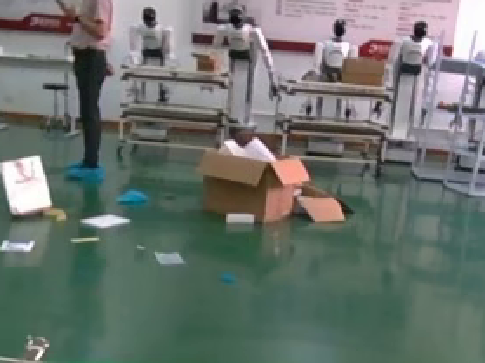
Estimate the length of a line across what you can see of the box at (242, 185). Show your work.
Real span ≈ 58.4 cm
Endpoints: (204, 182), (292, 191)
Apparent span = sqrt((292 - 204)^2 + (191 - 182)^2) = 88 px
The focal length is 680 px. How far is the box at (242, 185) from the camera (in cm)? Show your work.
Distance from the camera = focal length * real span / apparent span = 680 * 58.4 / 88 = 451.3 cm
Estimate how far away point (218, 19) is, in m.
5.779
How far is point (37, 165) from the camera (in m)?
4.198
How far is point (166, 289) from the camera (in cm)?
331.8
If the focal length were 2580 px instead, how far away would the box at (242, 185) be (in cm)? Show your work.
Distance from the camera = focal length * real span / apparent span = 2580 * 58.4 / 88 = 1712.2 cm
